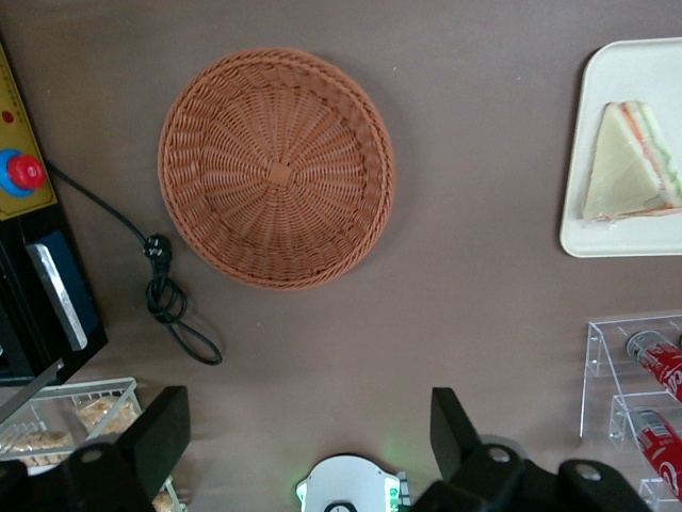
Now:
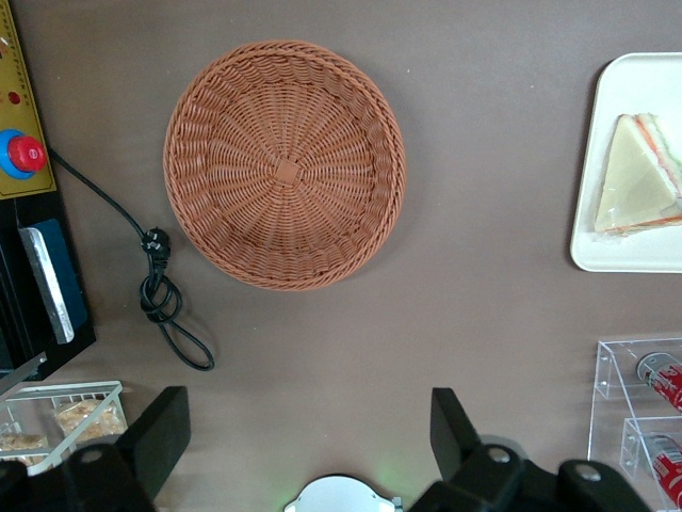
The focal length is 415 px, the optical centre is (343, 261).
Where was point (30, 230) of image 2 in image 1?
[36, 247]
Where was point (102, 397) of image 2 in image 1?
[119, 393]
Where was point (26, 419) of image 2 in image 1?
[50, 417]
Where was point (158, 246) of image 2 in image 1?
[160, 252]
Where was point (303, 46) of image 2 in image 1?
[287, 53]
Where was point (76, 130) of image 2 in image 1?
[70, 143]
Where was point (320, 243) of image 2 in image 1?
[316, 242]
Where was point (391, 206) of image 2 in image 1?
[382, 205]
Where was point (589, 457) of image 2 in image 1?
[582, 432]
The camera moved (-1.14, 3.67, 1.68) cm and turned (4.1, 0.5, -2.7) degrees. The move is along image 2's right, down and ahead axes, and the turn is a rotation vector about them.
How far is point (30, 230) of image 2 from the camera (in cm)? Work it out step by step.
In image 1: (36, 247)
Lens distortion: small
Corrected for the turn = (36, 247) rotated by (-4.1, -0.5, 2.7) degrees = (31, 262)
Parallax in y = 262 - 230 = 32 px
Pixels from centre = 262 - 261 = 1 px
Depth = (focal length * move down - pixels from centre * move ahead) / parallax = (415 * 3.67 - 1 * 1.68) / 32 = (1523.05 - 1.68) / 32 = 1521.37 / 32 = 47.5 cm
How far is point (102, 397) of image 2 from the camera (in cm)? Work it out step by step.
In image 1: (119, 393)
Lens distortion: small
Corrected for the turn = (119, 393) rotated by (-4.1, -0.5, 2.7) degrees = (102, 416)
Parallax in y = 416 - 397 = 19 px
Pixels from centre = 416 - 261 = 155 px
Depth = (focal length * move down - pixels from centre * move ahead) / parallax = (415 * 3.67 - 155 * 1.68) / 19 = (1523.05 - 260.4) / 19 = 1262.65 / 19 = 66.5 cm
